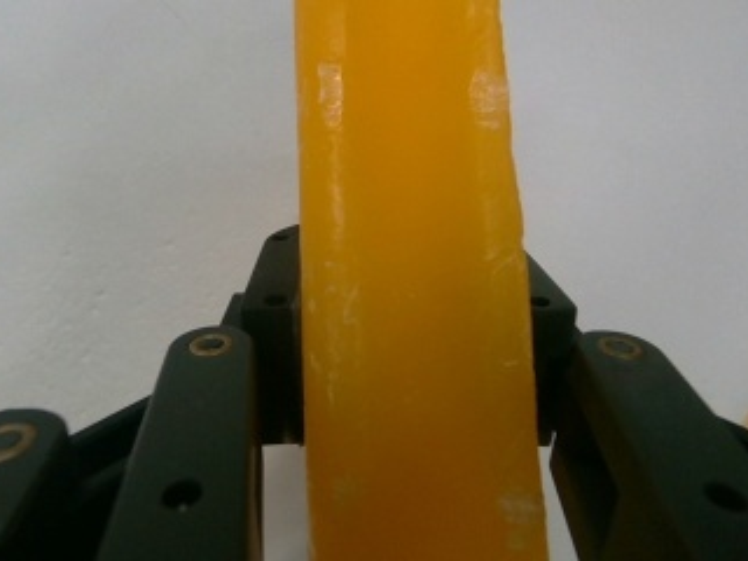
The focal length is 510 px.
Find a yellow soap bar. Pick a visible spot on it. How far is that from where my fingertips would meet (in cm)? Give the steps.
Where the fingertips would meet: at (375, 258), depth ≈ 10.8 cm
Yellow soap bar: at (417, 330), depth ≈ 7.2 cm
Ahead = object depth - fingertip depth = 7.2 - 10.8 = -3.6 cm
Right of the fingertips ≈ 0.4 cm
Down from the fingertips ≈ 1.2 cm
Total distance = √(ahead² + right² + down²) = √((-3.6)² + 0.4² + 1.2²) = 3.8 cm
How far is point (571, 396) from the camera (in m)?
0.078
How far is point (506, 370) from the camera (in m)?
0.072
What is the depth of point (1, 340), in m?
0.141
